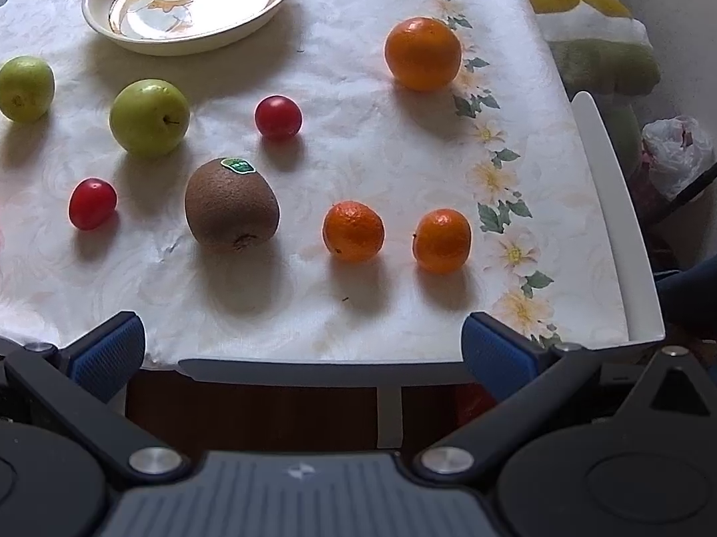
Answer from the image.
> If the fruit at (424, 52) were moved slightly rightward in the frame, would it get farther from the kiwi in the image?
yes
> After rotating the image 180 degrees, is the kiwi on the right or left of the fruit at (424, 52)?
right
